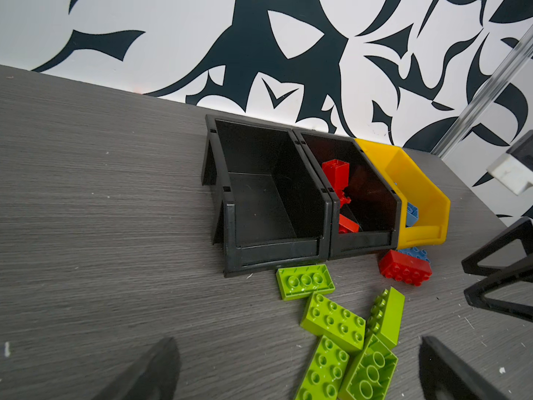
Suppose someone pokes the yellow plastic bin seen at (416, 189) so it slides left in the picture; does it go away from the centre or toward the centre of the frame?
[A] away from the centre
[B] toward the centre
[B] toward the centre
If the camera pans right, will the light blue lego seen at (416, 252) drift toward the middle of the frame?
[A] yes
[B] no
[A] yes
